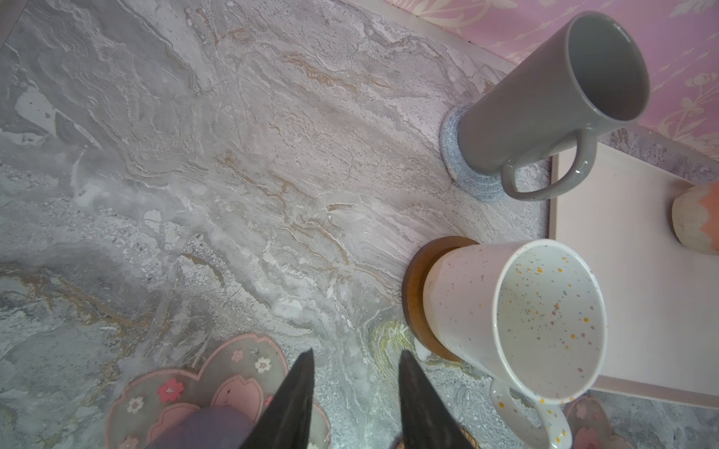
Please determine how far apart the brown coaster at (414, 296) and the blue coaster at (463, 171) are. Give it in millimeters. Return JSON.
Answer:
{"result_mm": 135}
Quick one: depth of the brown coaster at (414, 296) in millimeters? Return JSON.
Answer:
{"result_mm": 230}
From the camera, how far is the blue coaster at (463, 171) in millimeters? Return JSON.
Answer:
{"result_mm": 270}
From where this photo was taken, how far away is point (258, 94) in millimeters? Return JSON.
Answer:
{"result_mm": 232}
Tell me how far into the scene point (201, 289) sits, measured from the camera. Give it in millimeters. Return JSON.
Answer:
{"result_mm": 198}
